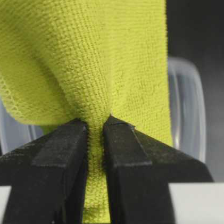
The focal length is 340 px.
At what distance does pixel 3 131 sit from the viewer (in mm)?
331

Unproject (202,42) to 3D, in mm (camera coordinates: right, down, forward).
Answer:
(104, -80, 391)

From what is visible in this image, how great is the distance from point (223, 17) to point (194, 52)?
0.050 metres

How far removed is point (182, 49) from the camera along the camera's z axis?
39.3 centimetres

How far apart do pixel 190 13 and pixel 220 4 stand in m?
0.035

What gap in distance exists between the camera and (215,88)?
0.407m

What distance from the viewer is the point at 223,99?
41.2cm

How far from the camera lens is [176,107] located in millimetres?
393

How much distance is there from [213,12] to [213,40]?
31 mm

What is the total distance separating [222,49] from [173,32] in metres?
0.061

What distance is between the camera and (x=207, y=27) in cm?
38.6

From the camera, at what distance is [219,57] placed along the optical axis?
0.397 meters

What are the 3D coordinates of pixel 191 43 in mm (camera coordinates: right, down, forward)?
(91, -79, 391)

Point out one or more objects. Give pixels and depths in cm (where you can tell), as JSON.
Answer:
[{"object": "yellow towel", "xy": [93, 61]}, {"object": "container", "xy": [188, 115], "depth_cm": 39.0}]

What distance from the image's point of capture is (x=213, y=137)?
16.74 inches
